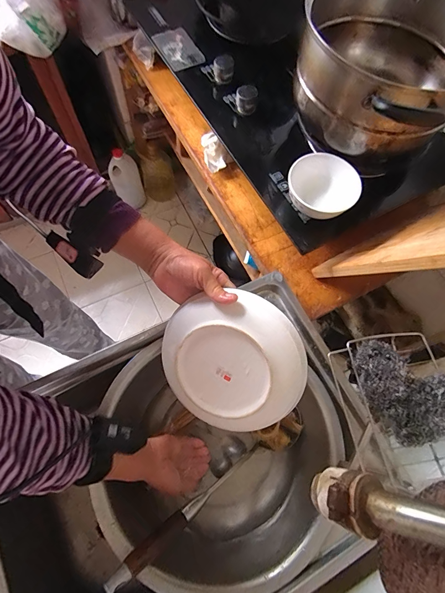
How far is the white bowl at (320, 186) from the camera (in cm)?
54.4
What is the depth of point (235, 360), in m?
0.413
